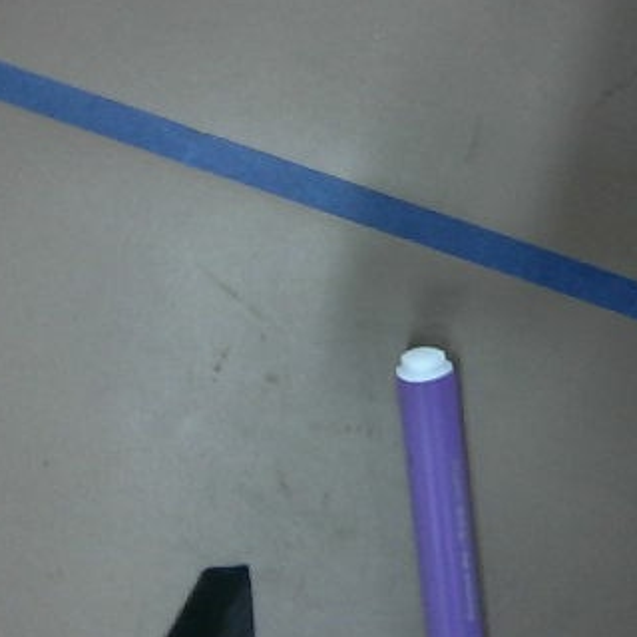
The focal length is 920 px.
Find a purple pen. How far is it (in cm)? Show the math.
Location: (426, 377)
Edge pixels: (416, 539), (472, 533)
Size in the image = √((472 - 416)² + (539 - 533)²) = 56 px
Physical size ≈ 1.5 cm
Distance = focal length · physical size / size in the image = 920 · 1.5 / 56 = 24.6 cm
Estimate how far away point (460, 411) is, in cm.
25.2
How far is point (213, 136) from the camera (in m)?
0.245
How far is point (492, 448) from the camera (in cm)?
25.6
